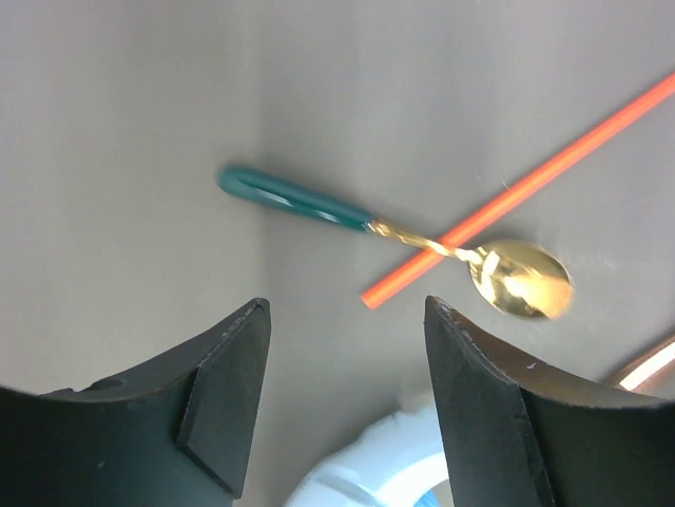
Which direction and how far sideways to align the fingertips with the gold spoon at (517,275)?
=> 8.8 cm right
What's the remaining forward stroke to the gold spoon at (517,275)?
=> 4.6 cm
